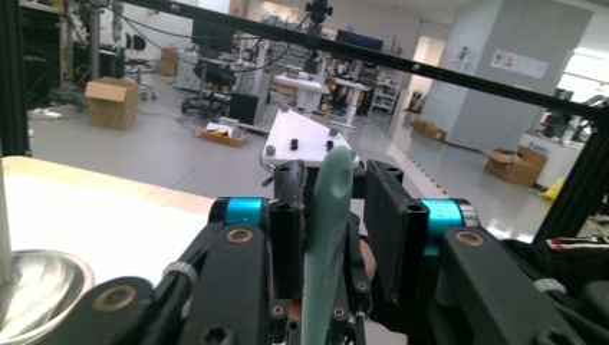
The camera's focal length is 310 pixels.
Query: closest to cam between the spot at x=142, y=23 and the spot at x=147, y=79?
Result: The spot at x=142, y=23
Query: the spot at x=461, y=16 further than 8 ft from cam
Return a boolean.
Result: True
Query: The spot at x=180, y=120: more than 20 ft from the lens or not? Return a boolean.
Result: False
